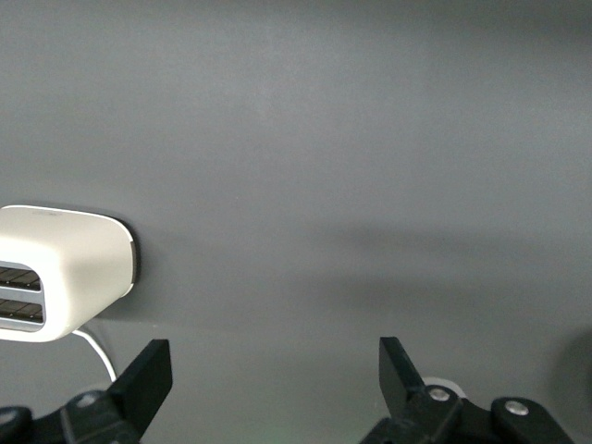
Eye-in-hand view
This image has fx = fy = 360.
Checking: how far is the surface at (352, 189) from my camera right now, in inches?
20.2 in

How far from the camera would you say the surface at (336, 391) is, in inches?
23.3 in

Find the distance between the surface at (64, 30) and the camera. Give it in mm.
499 mm

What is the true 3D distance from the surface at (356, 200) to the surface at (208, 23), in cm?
31.4 cm

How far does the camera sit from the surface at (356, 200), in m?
0.516 m

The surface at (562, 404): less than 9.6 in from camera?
No

